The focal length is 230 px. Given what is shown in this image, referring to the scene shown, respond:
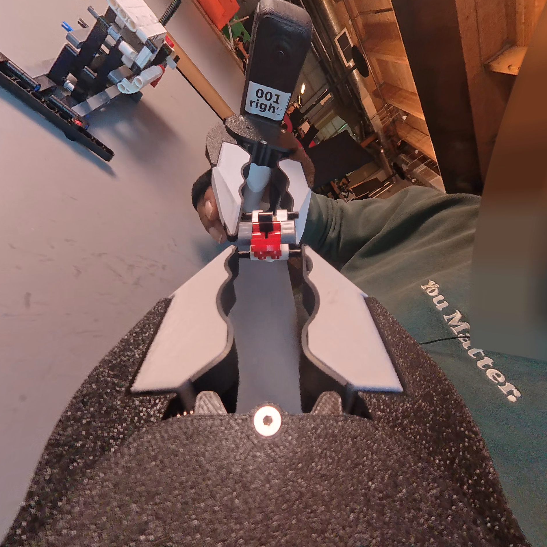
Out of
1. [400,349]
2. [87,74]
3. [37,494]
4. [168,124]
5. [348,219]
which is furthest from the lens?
[348,219]

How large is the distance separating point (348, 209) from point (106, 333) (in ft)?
1.329

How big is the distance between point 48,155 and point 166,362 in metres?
0.189

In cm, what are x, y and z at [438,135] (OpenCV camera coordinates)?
(277.3, -231.1, 389.6)

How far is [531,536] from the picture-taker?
0.507ft

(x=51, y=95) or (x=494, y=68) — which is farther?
(x=494, y=68)

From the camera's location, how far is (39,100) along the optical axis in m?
0.168

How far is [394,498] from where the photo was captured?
4.1cm

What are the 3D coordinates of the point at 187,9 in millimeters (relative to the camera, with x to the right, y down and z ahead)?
(-301, -935, 831)

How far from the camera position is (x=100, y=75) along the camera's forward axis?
0.214m

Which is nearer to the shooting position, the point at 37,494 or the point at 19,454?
the point at 37,494

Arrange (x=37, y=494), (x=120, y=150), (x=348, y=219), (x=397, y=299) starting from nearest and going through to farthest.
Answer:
(x=37, y=494), (x=120, y=150), (x=397, y=299), (x=348, y=219)

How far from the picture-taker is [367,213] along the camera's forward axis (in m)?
0.409

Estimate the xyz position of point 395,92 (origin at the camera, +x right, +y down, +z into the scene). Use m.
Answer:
(2.633, -3.875, 4.986)

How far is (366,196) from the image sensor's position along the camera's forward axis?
4.508 metres

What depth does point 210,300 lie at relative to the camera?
9.3 centimetres

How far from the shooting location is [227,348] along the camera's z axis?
0.073 meters

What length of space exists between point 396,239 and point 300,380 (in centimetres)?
25.5

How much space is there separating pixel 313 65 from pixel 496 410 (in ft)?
21.722

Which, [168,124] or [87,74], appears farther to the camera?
[168,124]

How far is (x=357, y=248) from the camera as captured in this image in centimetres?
41.4

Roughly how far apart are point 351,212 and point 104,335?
0.403m

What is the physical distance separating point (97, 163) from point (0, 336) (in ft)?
0.495
